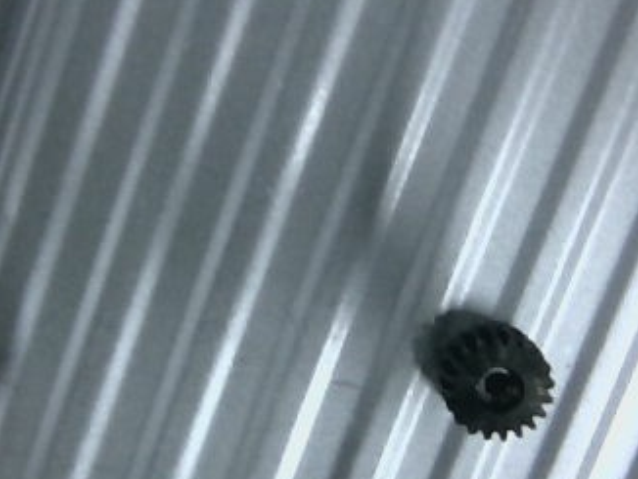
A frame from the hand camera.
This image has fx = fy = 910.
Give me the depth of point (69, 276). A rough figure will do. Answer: 18 centimeters
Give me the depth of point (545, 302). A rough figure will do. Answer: 19 centimeters
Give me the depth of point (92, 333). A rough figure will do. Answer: 18 centimeters
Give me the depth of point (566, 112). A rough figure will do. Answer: 18 centimeters
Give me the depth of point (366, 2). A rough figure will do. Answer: 18 centimeters
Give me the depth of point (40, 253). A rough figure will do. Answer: 18 centimeters
